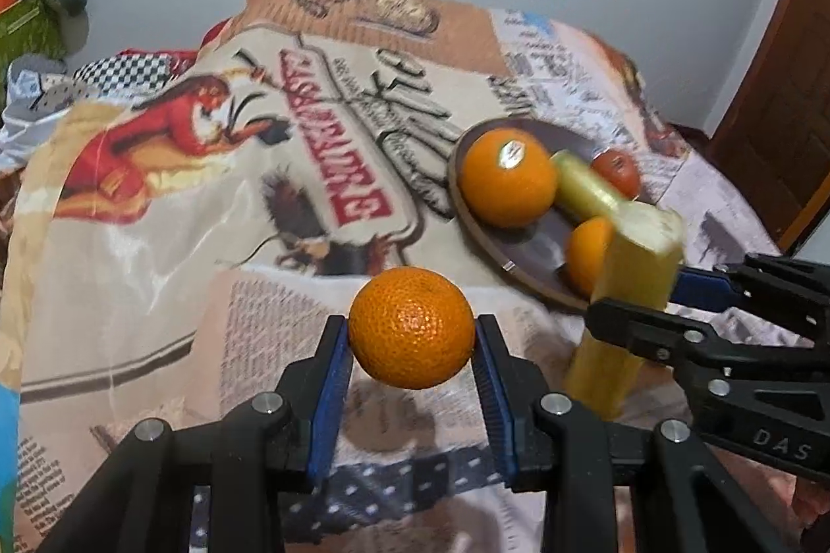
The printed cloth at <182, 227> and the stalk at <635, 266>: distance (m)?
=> 0.237
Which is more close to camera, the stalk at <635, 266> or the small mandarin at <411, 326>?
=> small mandarin
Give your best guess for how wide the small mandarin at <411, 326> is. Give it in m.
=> 0.035
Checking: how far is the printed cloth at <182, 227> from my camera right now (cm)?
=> 21.7
